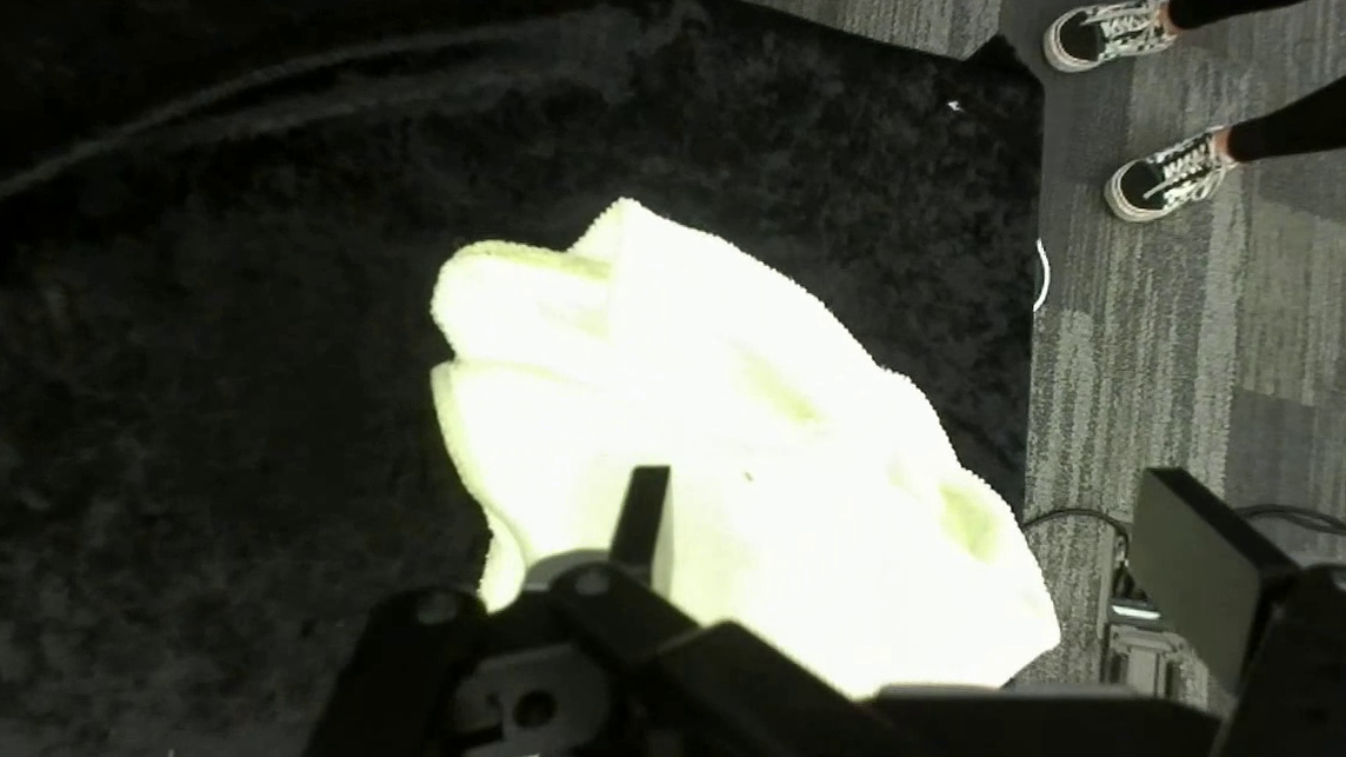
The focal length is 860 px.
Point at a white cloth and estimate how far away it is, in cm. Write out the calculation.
Pixel: (648, 352)
Opposite edges: (433, 374), (1011, 513)
Apparent span = √((1011 − 433)² + (513 − 374)²) = 594 px
Real span ≈ 15.6 cm
Depth = focal length × real span / apparent span = 860 × 15.6 / 594 = 22.6 cm
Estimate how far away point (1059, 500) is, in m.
1.23
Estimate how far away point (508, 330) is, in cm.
21.5
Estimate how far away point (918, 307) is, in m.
0.29
